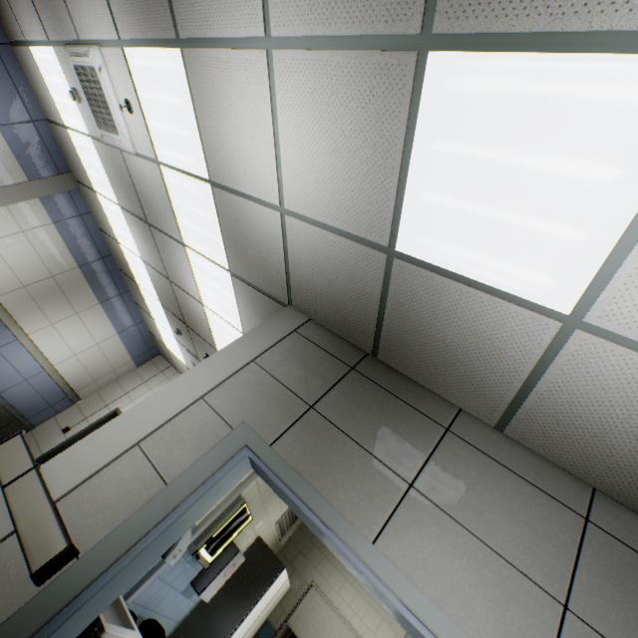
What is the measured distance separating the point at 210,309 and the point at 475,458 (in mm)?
3913

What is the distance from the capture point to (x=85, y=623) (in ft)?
5.16

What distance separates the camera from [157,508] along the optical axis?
5.89ft

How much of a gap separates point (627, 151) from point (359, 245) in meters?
1.33

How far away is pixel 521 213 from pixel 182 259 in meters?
4.18

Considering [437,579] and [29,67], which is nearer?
[437,579]

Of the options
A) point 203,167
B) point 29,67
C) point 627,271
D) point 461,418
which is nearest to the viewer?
point 627,271

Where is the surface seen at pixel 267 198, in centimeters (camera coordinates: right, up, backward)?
(-41, 97, -258)

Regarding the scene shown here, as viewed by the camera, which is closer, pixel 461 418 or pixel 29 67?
pixel 461 418

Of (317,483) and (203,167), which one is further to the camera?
(203,167)

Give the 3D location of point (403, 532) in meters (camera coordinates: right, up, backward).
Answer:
(0.46, -1.16, -1.72)

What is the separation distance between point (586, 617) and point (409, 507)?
2.79 feet

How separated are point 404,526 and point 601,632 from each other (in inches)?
35.5

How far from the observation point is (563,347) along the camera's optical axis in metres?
1.59

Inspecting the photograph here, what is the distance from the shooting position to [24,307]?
651 cm

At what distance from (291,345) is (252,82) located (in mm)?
1924

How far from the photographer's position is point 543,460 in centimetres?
202

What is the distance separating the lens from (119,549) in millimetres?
1651

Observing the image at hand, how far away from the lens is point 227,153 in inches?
104

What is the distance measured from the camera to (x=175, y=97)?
2.73 m

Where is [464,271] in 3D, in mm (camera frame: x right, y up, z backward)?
(797, 260, -1752)

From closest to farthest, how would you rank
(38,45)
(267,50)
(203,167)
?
(267,50) < (203,167) < (38,45)

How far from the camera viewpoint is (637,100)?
105 centimetres
